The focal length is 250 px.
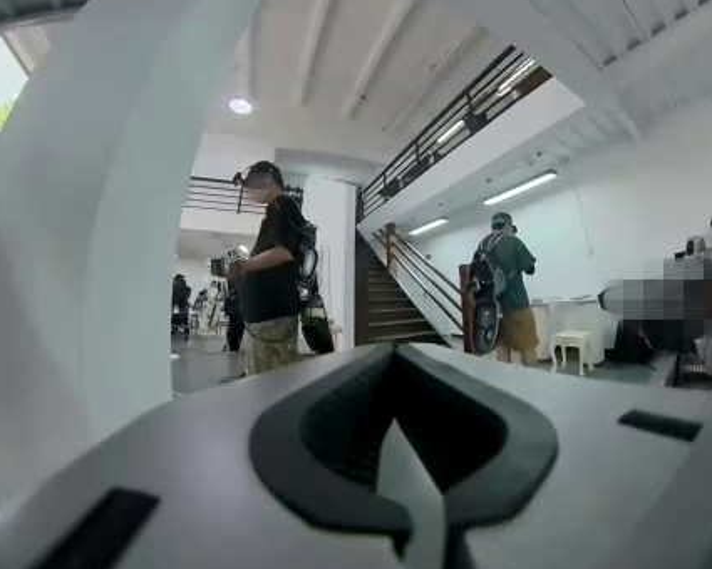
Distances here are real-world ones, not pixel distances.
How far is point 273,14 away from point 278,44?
0.757 metres

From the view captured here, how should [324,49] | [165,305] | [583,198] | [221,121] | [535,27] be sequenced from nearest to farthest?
[165,305]
[535,27]
[583,198]
[324,49]
[221,121]

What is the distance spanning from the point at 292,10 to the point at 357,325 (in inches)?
219.18

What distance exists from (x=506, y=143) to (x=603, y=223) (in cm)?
165.0

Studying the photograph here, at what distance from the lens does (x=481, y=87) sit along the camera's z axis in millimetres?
2457

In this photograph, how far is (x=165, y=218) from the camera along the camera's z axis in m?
0.351

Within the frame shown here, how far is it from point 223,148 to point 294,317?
628.9 cm

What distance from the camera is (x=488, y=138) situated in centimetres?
232.5

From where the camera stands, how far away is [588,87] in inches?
41.37

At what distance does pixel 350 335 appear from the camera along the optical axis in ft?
7.788

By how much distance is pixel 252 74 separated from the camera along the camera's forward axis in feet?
14.966

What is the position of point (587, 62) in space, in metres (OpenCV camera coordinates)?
(1.693, -1.547, 0.906)

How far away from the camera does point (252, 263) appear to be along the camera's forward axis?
1308 millimetres

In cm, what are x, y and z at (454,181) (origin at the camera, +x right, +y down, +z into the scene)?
(131.9, -135.3, 299.1)

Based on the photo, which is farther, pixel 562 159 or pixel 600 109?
pixel 562 159

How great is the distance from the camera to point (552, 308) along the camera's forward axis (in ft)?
8.525

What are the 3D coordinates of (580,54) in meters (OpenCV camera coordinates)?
(1.584, -1.556, 0.865)

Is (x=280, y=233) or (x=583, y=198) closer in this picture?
(x=280, y=233)

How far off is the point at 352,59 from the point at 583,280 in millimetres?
6261

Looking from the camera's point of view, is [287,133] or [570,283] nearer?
[570,283]

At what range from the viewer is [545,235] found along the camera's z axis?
9.784 feet

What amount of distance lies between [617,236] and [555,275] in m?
1.007

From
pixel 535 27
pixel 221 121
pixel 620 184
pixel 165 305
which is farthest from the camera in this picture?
pixel 221 121
